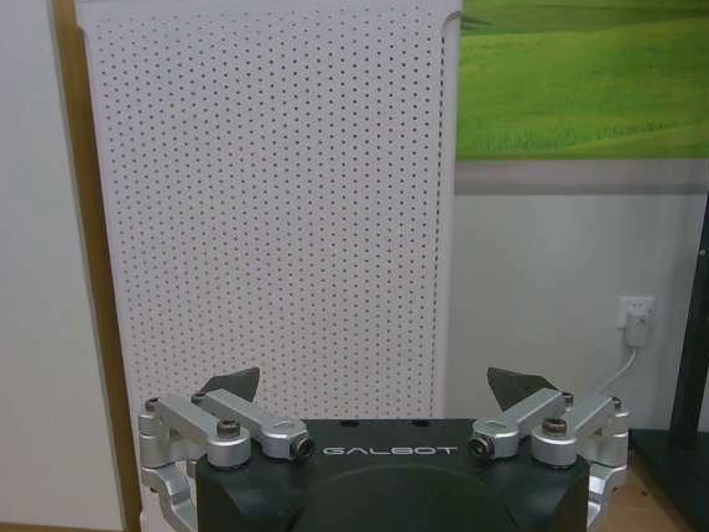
Prompt: depth of the point at x=178, y=17
[centimetres]
Response: I'd estimate 68.7 cm.

Prompt: How much deeper does the point at x=611, y=73 sit in the image than the point at x=427, y=399? [centimetres]
Response: Close to 32.5 cm.

Prompt: Quick one: depth of the point at x=665, y=400? [centimetres]
Response: Depth: 129.2 cm.

Prompt: In this image, is the point at x=339, y=166 over 30 cm away from the camera?
Response: Yes.

Prompt: Camera-to-point at x=412, y=150 range? [centimetres]
Response: It's roughly 70.4 cm from the lens.

Prompt: what is distance of the point at x=355, y=163 to the camera
[centimetres]
Response: It's 71.6 cm away.

Prompt: What's the 3D distance the point at x=611, y=73 to the point at x=339, y=166? [centimetres]
Response: Around 79.1 cm.

